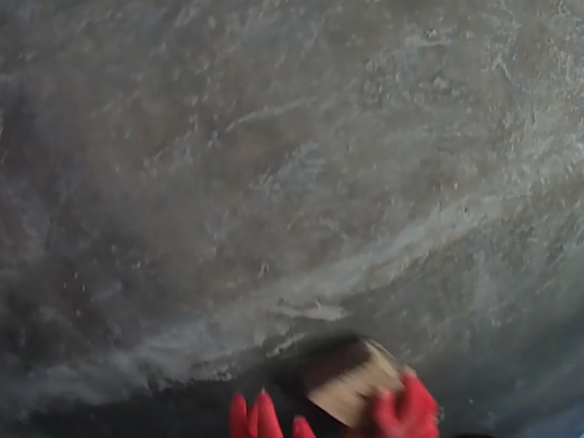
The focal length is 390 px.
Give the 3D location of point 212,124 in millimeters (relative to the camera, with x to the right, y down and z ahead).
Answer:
(-63, -69, 290)

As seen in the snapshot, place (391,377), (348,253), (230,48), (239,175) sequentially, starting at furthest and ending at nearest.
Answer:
1. (391,377)
2. (348,253)
3. (239,175)
4. (230,48)

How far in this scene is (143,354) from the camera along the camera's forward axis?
38.8 cm

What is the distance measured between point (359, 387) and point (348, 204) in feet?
0.683

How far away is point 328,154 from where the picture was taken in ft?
1.043

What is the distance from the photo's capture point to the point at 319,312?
15.68 inches

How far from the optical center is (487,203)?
1.235 ft

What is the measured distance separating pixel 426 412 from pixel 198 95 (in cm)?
43.8

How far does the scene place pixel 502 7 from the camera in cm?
27.3

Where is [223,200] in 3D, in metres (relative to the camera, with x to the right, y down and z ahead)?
(-0.057, -0.014, 0.322)

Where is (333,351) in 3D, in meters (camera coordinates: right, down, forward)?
(0.040, 0.149, 0.420)

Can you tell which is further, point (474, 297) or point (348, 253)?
point (474, 297)

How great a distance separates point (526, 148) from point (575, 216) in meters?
0.166

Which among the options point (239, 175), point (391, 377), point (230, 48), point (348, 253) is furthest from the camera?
point (391, 377)

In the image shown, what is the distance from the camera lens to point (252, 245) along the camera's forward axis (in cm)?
34.6

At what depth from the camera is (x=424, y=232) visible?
378 millimetres

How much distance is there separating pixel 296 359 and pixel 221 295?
124 mm

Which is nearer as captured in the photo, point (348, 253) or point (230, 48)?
point (230, 48)

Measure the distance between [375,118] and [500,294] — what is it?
1.024ft

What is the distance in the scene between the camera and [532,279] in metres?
0.459

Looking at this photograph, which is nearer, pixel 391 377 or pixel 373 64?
pixel 373 64

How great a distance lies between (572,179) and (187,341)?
48.6cm

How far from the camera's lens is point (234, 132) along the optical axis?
11.64 inches
